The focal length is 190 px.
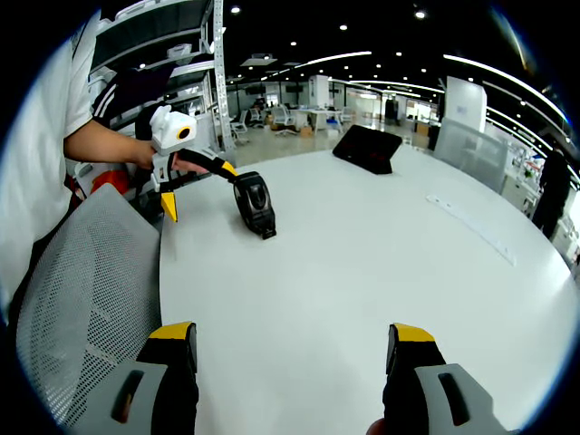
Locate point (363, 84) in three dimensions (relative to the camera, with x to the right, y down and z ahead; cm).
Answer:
(208.9, -427.6, 413.0)

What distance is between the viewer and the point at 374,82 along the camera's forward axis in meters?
3.99

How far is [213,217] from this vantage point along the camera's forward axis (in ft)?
1.17

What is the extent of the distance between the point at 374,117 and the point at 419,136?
4.432ft

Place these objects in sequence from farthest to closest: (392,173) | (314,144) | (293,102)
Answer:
(293,102)
(314,144)
(392,173)

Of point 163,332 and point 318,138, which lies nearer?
point 163,332

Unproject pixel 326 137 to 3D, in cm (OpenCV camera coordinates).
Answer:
(74.7, -204.1, 379.9)

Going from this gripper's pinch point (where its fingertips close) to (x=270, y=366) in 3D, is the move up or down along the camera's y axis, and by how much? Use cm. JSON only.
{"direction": "down", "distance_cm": 6.7}

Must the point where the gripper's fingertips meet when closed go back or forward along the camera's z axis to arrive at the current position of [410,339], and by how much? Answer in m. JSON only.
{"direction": "back", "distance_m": 0.046}

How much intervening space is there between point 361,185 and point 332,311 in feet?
1.10

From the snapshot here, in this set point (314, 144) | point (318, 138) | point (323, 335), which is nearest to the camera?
point (323, 335)

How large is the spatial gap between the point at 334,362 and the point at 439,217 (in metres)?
0.36

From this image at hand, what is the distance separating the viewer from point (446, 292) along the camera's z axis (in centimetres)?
19.0

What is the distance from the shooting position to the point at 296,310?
20.0cm

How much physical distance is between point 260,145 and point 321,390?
12.788 feet

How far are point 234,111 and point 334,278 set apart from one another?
5.59 metres

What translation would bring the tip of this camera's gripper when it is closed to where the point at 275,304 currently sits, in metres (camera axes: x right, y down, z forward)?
(-0.024, 0.022, 0.082)

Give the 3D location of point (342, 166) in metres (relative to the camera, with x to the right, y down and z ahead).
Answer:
(0.149, -0.194, 0.542)

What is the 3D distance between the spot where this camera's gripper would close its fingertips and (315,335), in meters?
0.07

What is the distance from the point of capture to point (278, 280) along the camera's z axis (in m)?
0.23

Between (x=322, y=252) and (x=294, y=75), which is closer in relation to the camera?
(x=322, y=252)

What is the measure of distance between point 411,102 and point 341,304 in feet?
20.07

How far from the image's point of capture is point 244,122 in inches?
163.13

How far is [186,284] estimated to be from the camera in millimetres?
231

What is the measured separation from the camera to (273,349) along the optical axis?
164mm

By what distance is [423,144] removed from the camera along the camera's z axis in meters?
3.68

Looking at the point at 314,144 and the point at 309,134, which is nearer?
the point at 314,144
